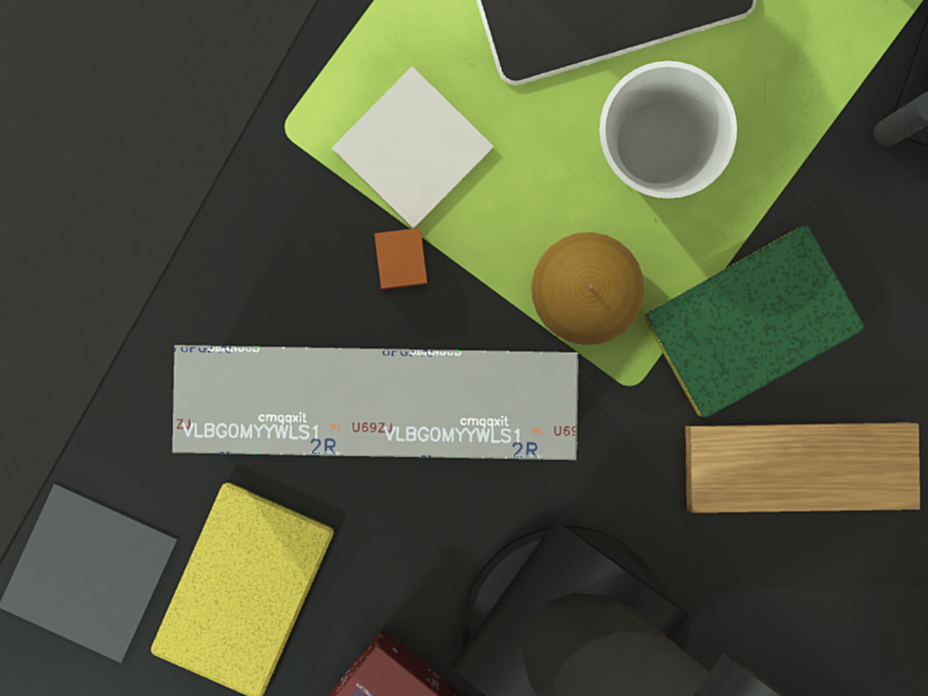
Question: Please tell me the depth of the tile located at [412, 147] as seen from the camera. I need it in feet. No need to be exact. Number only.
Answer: 7

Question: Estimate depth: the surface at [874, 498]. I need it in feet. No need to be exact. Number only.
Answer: 6

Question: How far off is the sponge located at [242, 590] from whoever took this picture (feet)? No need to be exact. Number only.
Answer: 7

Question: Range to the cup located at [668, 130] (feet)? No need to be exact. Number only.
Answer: 7

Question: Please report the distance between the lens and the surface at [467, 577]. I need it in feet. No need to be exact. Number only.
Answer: 7

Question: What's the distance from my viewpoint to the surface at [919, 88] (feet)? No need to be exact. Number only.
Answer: 7

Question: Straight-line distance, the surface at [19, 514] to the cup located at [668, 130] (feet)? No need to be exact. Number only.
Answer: 4

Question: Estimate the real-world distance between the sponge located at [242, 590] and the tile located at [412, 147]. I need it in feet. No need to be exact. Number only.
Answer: 1

